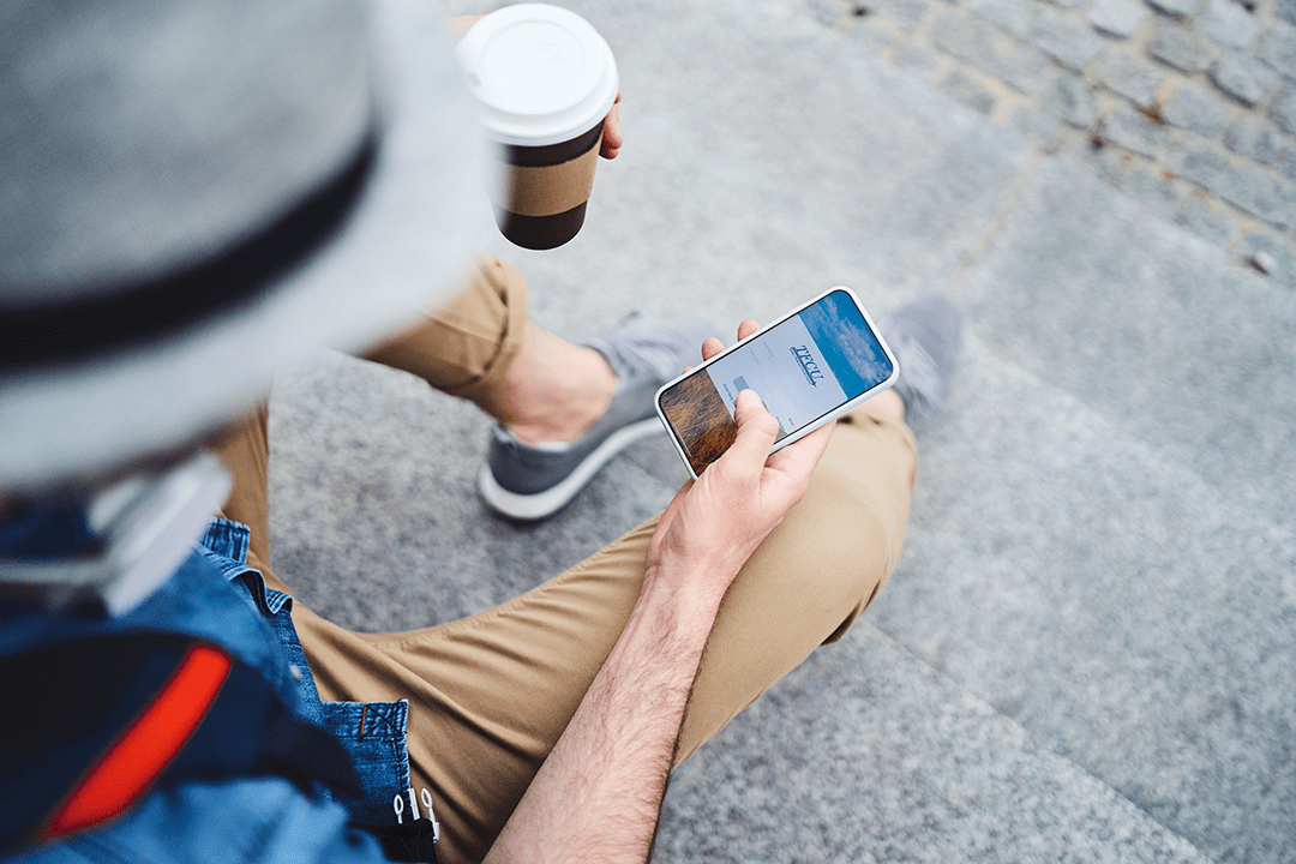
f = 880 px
Quick check: width of the gray sneaker at 612,435?

I'd estimate 0.097 metres.

which is nearer, the gray sneaker at 612,435 or the white smartphone

The white smartphone is closest.

The white smartphone length?

0.161 metres end to end.

Do you know how wide the white smartphone is?

My estimate is 0.079 metres.

Give the 3D distance separating the white smartphone at 783,377 and the gray sneaker at 612,435.

I'd say 0.217 metres.

